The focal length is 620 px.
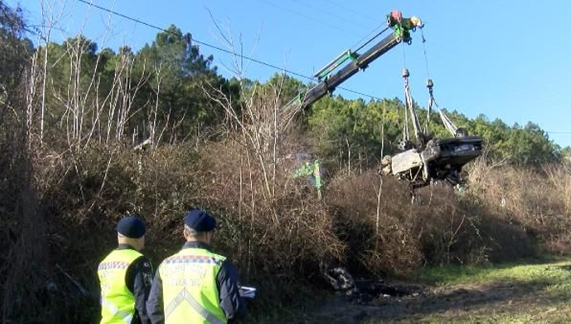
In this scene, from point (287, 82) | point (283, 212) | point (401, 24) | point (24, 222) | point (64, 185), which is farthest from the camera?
point (287, 82)

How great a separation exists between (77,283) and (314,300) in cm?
628

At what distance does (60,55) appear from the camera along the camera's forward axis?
1673 cm

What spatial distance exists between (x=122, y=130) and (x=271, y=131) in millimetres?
3655

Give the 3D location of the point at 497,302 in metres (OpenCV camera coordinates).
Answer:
(4.95, 3.27, 14.50)

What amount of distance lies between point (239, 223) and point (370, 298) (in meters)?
4.23

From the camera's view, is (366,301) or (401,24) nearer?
(366,301)

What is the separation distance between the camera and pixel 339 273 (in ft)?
54.0

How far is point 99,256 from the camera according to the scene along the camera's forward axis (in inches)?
462

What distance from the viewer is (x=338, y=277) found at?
16406 mm

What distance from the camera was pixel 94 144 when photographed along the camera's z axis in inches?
537

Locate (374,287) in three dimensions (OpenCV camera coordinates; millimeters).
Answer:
(2441, 3424, 17031)

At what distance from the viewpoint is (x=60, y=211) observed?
12.2 m

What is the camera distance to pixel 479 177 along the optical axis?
32.8 m

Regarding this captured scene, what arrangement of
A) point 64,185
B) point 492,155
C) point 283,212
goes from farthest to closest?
point 492,155 > point 283,212 > point 64,185

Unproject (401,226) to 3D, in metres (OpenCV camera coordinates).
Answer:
(3.76, 2.09, 20.11)

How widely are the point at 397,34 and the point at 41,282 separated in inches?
558

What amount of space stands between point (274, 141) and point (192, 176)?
90.4 inches

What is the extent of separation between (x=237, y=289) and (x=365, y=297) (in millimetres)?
12567

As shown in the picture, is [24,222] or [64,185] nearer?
[24,222]

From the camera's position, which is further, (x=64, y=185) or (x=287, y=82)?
(x=287, y=82)

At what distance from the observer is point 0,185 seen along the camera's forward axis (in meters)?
9.66

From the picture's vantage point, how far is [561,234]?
108ft
